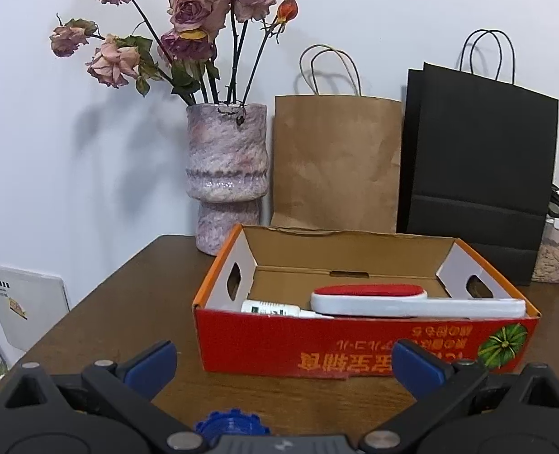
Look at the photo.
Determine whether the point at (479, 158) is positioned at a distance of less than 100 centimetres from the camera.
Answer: yes
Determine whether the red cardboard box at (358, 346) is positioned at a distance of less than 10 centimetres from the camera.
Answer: no
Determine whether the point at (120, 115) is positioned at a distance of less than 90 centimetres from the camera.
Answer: yes
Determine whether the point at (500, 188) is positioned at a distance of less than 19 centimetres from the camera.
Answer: no
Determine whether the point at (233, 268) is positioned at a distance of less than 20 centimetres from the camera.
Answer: no
